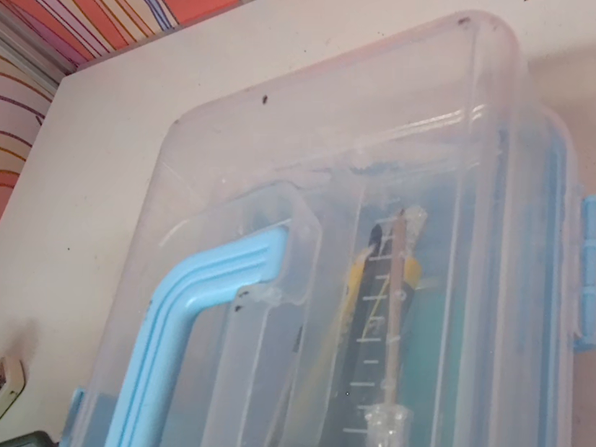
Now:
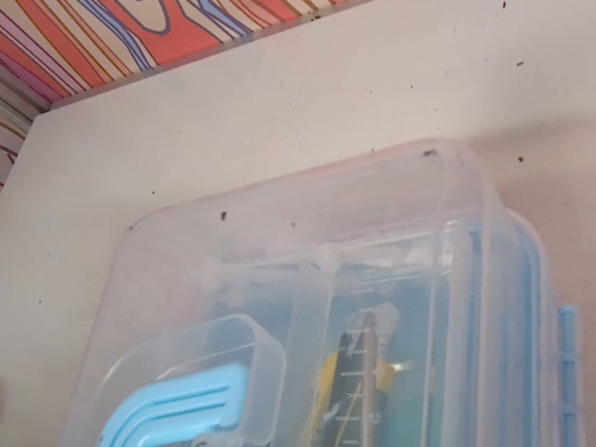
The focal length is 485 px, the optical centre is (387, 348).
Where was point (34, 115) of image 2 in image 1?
[61, 78]
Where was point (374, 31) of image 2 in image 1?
out of view
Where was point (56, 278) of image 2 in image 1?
[84, 227]
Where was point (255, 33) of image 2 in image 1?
out of view
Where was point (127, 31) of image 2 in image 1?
out of view
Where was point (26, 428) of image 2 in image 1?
[57, 363]
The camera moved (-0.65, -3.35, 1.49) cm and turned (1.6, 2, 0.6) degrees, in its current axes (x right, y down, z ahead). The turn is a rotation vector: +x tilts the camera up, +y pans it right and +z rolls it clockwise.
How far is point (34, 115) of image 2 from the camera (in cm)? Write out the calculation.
Same point in image 1: (61, 78)
Lens distortion: small, but non-square pixels can throw off triangulation
Depth by eye ≈ 62.2 cm
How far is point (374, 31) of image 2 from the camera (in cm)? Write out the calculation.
Same point in image 1: out of view, so can't triangulate
Depth by eye ≈ 36.4 cm
